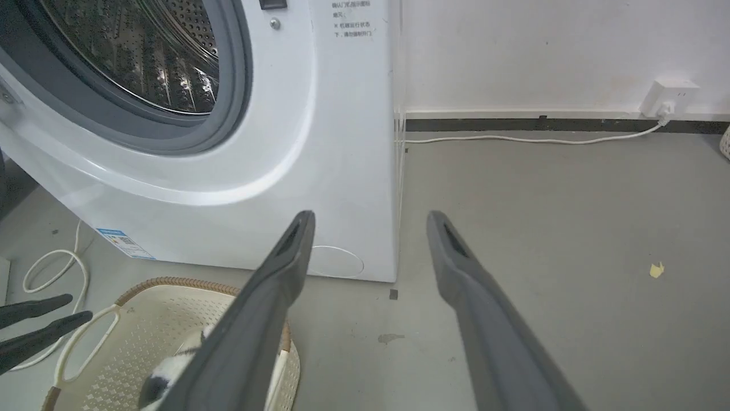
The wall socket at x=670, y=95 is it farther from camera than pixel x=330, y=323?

yep

